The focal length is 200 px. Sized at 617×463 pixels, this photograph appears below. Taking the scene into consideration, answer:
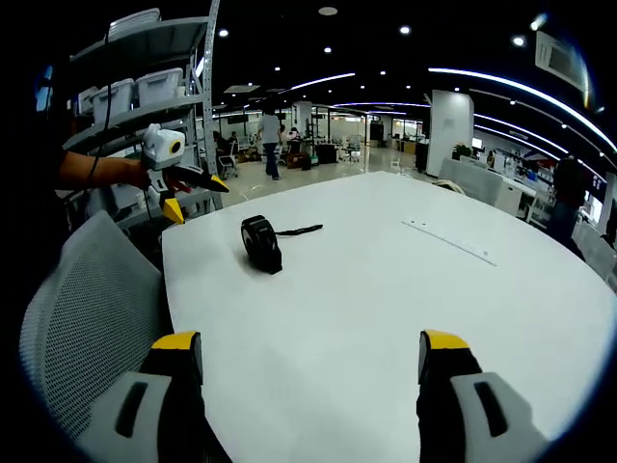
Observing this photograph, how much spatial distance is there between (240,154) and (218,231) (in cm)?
598.2

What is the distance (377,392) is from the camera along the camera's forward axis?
0.169 metres

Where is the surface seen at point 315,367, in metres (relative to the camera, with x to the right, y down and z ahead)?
(0.004, 0.151, 0.203)

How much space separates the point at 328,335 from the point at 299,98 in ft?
23.335

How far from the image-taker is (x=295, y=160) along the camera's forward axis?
4.779m

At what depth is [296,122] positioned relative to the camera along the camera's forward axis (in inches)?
223.39

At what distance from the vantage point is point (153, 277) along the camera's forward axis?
32.2cm

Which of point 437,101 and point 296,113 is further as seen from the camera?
point 296,113

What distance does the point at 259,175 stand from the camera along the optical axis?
440.4 centimetres

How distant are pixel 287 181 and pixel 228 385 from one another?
386.8 centimetres

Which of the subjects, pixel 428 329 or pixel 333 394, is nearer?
pixel 333 394

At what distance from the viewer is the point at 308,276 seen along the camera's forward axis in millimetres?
349

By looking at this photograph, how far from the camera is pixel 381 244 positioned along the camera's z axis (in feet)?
1.420

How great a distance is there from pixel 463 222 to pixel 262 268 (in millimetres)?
622

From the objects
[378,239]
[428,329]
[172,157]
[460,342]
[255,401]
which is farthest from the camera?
[378,239]

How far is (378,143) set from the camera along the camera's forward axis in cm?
555.3

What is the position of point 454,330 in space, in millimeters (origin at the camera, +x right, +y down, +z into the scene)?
(210, 135, 223)
